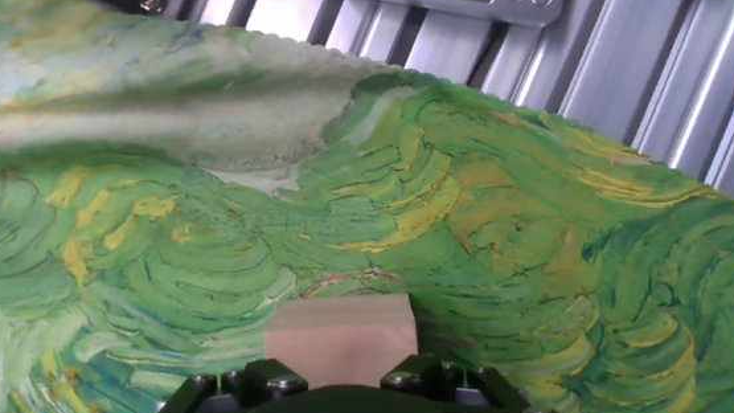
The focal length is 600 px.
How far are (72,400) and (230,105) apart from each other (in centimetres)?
16.4

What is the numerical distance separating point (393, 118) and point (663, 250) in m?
0.144

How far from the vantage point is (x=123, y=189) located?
0.291m

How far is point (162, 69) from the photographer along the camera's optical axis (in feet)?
0.932

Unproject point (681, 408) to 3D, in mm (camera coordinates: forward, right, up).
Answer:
(291, 151, -96)

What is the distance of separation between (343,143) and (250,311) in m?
0.094

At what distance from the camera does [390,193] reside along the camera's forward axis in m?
0.291

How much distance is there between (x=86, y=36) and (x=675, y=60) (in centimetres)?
28.4

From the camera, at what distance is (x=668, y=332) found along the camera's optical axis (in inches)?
11.48

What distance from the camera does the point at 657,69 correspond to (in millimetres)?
293

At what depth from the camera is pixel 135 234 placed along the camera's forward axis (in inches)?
11.48

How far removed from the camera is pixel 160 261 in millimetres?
292

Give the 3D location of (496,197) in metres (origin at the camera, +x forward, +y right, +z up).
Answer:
(0.291, 0.063, 0.004)

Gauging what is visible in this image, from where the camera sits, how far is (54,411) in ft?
0.961

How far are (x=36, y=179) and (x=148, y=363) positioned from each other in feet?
0.345

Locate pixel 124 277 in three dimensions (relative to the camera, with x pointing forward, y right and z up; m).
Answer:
(0.292, -0.119, -0.035)

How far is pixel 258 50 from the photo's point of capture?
0.285 m

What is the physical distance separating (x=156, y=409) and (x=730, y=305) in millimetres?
279
